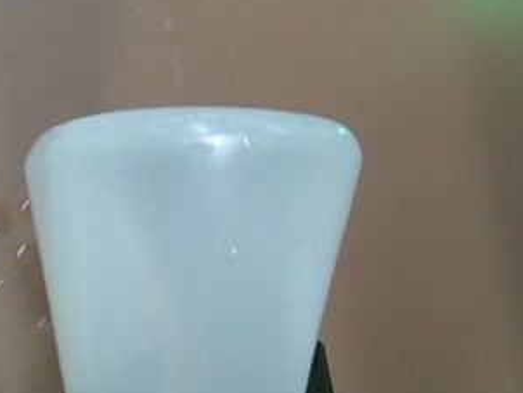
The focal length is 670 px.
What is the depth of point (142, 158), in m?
0.118
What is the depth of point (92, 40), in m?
0.355
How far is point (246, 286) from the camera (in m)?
0.122
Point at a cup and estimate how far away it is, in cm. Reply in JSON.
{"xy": [189, 224], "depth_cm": 11.9}
